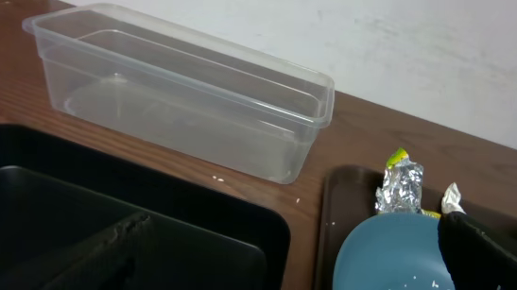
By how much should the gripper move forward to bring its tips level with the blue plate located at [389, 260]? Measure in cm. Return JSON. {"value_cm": 12.8}
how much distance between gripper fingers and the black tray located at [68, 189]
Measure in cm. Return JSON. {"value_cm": 26.6}
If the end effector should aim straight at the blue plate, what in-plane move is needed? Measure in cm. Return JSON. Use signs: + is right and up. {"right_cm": 8.7, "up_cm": -16.9}
